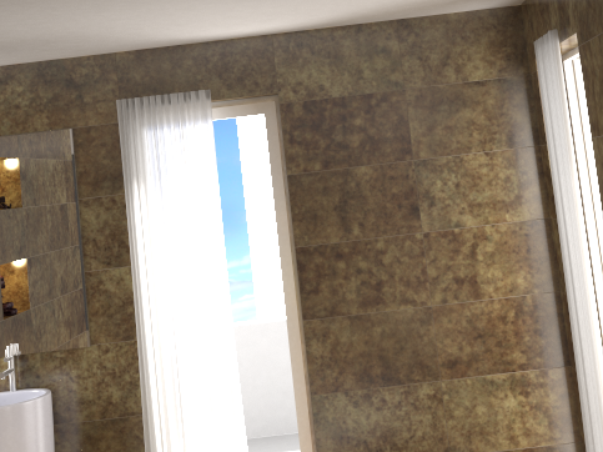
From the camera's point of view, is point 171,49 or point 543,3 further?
point 171,49

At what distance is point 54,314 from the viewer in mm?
5512

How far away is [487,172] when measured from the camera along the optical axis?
17.6 feet

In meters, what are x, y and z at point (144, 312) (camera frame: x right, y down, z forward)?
(-0.77, 0.41, 5.47)

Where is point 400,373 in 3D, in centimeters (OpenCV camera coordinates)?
(48, 70, 544)

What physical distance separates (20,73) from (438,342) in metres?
2.49

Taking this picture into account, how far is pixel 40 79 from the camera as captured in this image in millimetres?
5469

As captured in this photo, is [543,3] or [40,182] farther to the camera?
[40,182]

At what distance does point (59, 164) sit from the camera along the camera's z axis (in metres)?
5.48

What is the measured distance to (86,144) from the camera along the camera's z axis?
5.47 m

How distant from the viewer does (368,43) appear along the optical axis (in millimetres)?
5369

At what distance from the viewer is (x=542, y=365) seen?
5.40m

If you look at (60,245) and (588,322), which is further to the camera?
(60,245)

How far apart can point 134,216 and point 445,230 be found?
1538 millimetres

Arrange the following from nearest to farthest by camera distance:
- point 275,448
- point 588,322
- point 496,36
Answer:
point 588,322 → point 496,36 → point 275,448

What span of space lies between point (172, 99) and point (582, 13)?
2.23 m

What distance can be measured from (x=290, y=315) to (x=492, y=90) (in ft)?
4.96

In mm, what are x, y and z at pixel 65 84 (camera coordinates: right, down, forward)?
(-1195, -718, 5462)

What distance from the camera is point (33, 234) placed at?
216 inches

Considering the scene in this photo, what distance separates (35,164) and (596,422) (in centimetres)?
291

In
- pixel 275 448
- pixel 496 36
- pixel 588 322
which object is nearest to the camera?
pixel 588 322

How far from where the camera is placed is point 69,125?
215 inches

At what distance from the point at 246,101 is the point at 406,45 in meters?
0.87
